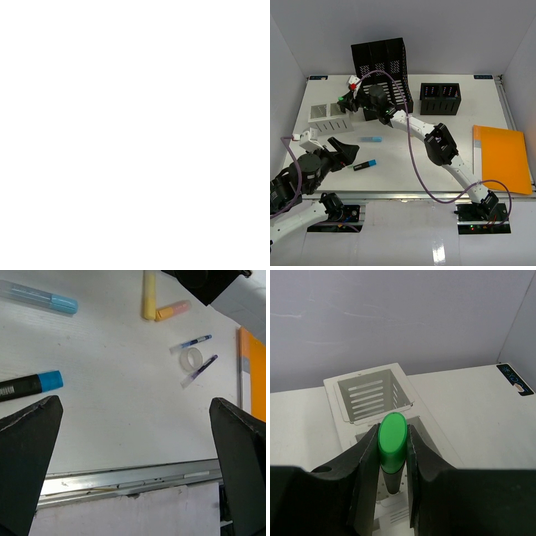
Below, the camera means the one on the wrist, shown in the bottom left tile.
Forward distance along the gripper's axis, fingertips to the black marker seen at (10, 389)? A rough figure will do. Looks like 12 centimeters.
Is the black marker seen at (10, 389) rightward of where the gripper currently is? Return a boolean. false
